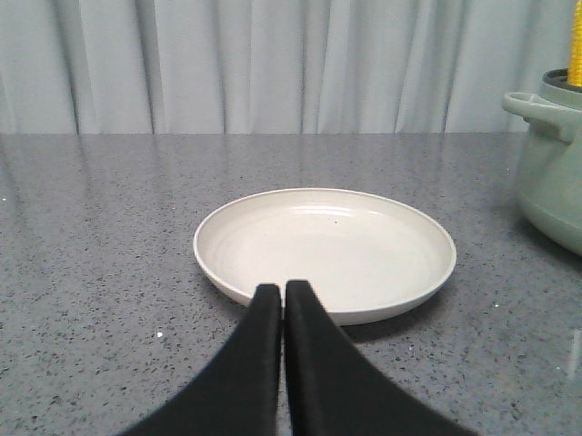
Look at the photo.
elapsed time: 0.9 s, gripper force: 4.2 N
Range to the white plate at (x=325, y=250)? 37.1 cm
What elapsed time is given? 0.9 s
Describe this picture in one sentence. A shallow off-white dish sits on a speckled dark grey countertop, with part of a pale green pot at the right, a pale panelled wall behind, and two dark gripper fingers reaching in from the bottom.
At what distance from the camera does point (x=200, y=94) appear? 72.7 cm
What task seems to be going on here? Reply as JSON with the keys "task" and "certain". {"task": "unclear, perhaps moving something between the pot and the dish", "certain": false}
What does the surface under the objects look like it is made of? Speckled stone, like granite
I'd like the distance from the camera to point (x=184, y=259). 37.1 cm
